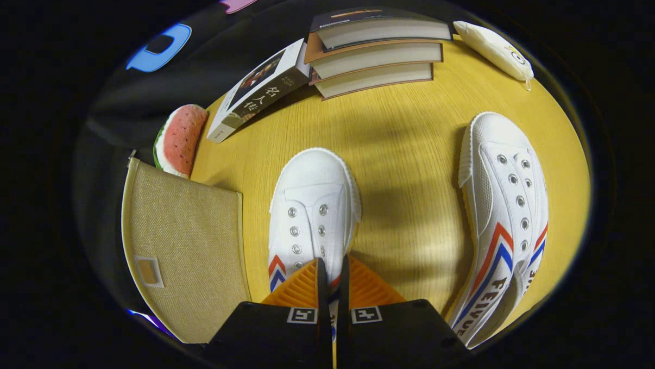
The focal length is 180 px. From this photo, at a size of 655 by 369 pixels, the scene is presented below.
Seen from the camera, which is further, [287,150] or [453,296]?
[287,150]

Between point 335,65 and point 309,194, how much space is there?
180 mm

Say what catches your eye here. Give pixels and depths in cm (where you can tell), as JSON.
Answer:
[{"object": "watermelon-slice toy", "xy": [181, 138]}, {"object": "white pouch", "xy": [493, 48]}, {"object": "round yellow wooden table", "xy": [407, 145], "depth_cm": 17.1}, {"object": "beige fabric storage box", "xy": [184, 244]}]

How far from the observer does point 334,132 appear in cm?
21.5

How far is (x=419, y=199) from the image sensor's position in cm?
15.3

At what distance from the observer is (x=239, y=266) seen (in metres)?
0.21

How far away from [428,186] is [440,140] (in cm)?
6.1

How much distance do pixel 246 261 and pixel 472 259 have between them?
29.2 cm

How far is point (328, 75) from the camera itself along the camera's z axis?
0.19 meters

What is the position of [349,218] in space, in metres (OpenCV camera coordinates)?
(0.017, 0.031, 0.139)

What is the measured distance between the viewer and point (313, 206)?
0.15 metres

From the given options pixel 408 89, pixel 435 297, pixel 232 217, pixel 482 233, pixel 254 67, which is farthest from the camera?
pixel 254 67

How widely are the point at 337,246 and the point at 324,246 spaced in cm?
1.0

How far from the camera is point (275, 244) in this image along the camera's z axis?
0.16 metres

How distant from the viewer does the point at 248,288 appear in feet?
0.69

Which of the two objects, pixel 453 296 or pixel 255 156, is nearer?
pixel 453 296

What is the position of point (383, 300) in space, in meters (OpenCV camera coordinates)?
(0.029, 0.070, 0.071)

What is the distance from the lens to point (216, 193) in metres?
0.21
